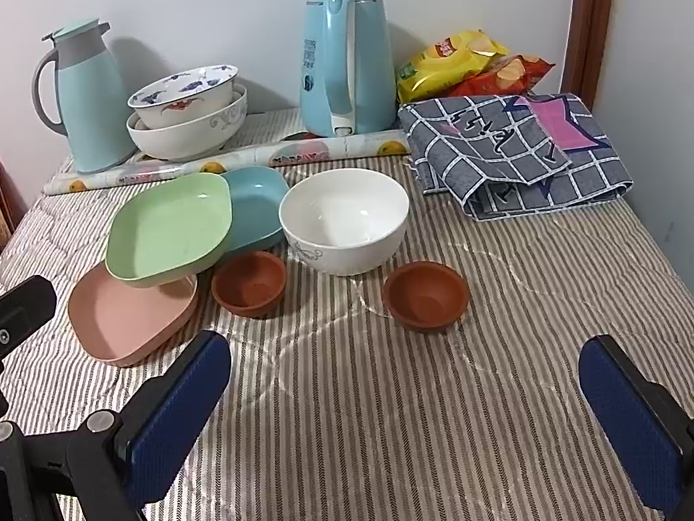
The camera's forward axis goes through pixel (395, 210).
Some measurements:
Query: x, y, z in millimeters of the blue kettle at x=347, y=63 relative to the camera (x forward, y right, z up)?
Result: (459, -69, 183)
